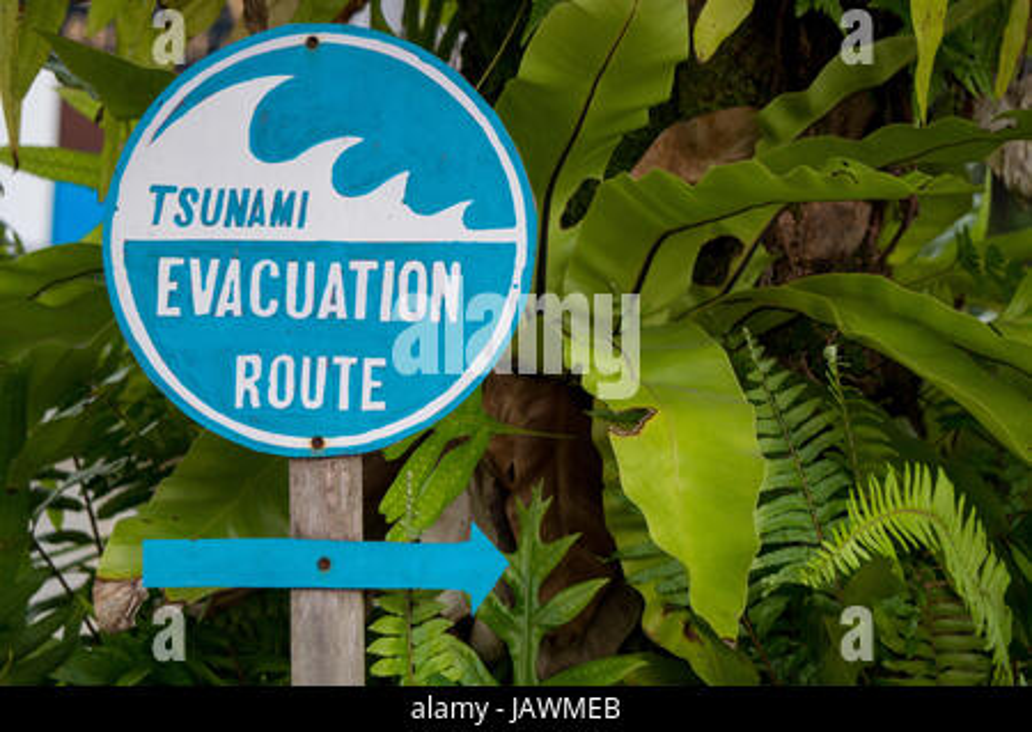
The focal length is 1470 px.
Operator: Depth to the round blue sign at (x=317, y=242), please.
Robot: 1.48 m
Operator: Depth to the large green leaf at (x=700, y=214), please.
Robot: 1.72 m
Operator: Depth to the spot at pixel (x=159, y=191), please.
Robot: 1.50 m
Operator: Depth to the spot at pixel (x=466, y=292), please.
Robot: 1.48 m
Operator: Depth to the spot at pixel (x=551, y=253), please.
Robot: 1.86 m
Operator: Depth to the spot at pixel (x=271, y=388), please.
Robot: 1.48 m
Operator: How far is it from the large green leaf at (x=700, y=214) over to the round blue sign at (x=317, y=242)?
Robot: 0.49 m
